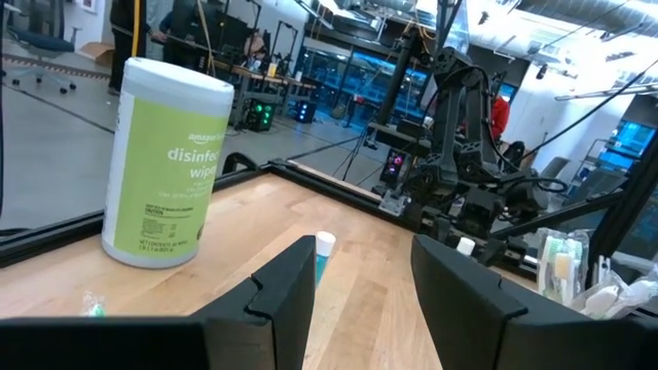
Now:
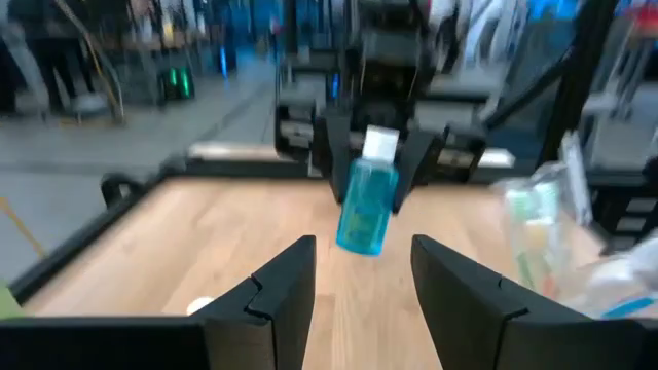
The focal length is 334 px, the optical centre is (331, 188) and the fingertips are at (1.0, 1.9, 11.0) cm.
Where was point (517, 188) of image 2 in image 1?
[555, 236]
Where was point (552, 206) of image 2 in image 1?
[578, 253]
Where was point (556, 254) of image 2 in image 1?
[571, 284]
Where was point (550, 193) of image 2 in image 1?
[579, 246]
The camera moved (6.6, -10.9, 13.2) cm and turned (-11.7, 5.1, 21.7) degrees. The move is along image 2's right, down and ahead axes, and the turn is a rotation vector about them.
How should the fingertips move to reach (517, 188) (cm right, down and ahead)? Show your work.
Match in image 1: (555, 236)
Lens distortion: small
Without the rotation = (555, 236) rotated by (11.7, -5.1, -21.7) degrees = (507, 91)
Parallax in y = 91 - 188 = -97 px
Pixels from centre = 91 - 188 = -97 px
Depth = (focal length × move down - pixels from centre × move ahead) / parallax = (334 × (-10.9) - (-97) × 13.2) / (-97) = (-3640.6 - (-1280.4)) / (-97) = -2360.2 / (-97) = 24.3 cm
Right of the camera ≈ 13.7 cm
Down from the camera ≈ 0.0 cm
Offset = (right, down, depth) - fingertips = (13.7, 0.0, 24.3) - (1.0, 1.9, 11.0) = (12.7, -1.9, 13.3) cm
Between the fingers? no
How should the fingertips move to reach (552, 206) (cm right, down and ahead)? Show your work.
Match in image 1: (578, 253)
Lens distortion: small
Without the rotation = (578, 253) rotated by (11.7, -5.1, -21.7) degrees = (531, 99)
Parallax in y = 99 - 206 = -107 px
Pixels from centre = 99 - 188 = -89 px
Depth = (focal length × move down - pixels from centre × move ahead) / parallax = (334 × (-10.9) - (-89) × 13.2) / (-107) = (-3640.6 - (-1174.8)) / (-107) = -2465.8 / (-107) = 23.0 cm
Right of the camera ≈ 15.4 cm
Down from the camera ≈ 1.3 cm
Offset = (right, down, depth) - fingertips = (15.4, 1.3, 23.0) - (1.0, 1.9, 11.0) = (14.4, -0.6, 12.0) cm
Between the fingers? no
